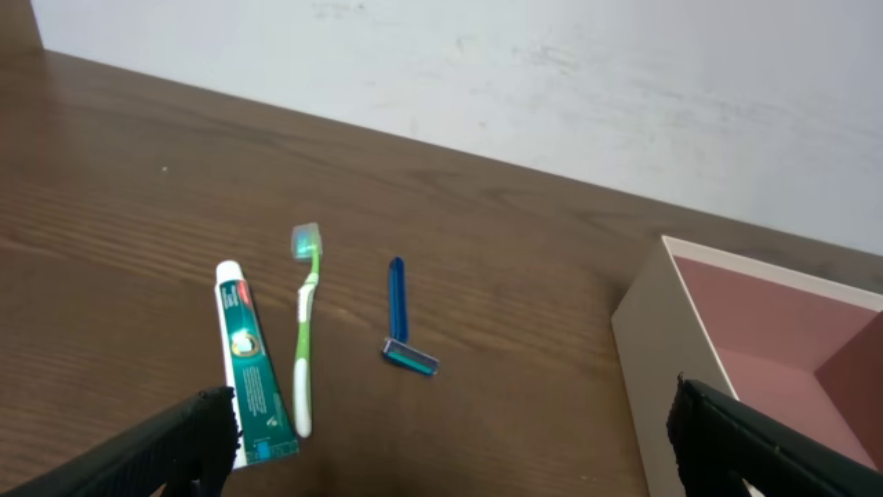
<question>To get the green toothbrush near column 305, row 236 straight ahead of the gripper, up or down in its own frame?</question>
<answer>down</answer>
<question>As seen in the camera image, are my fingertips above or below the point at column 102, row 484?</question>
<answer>above</answer>
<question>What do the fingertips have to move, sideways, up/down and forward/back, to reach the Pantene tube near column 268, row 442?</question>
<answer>9.3 centimetres left / 12.4 centimetres down / 9.6 centimetres forward</answer>
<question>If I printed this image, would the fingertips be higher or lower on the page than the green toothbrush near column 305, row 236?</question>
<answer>lower</answer>
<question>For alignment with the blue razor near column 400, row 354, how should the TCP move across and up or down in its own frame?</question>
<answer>3.0 centimetres left / 12.4 centimetres down</answer>
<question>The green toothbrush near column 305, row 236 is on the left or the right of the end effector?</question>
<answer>left</answer>
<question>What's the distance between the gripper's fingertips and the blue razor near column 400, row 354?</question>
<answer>21.2 centimetres</answer>
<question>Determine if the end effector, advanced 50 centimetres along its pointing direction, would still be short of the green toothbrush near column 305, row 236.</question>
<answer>no</answer>
